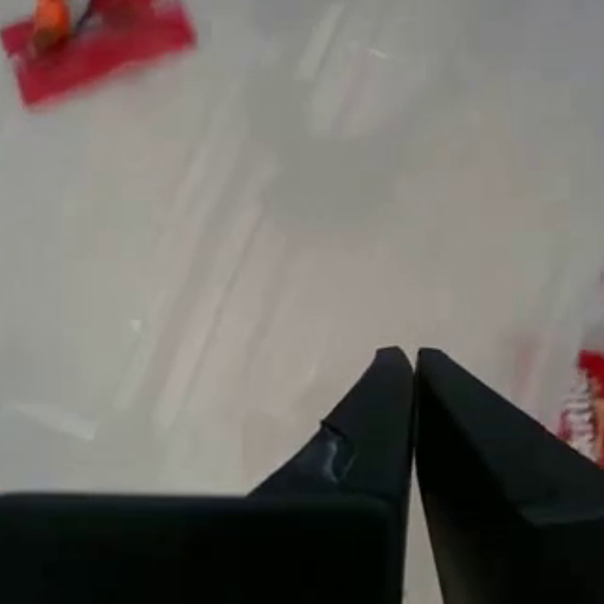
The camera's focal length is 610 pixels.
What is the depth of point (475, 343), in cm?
35.0
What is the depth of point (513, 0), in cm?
39.8
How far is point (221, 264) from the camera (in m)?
0.355
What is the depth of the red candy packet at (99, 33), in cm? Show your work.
Actual size: about 11.0 cm
Endpoints: (14, 66), (180, 4)
Size in pixels = sqrt((180 - 14)^2 + (66 - 4)^2) = 177 px
Distance = focal length * actual size / size in pixels = 610 * 11.0 / 177 = 37.9 cm
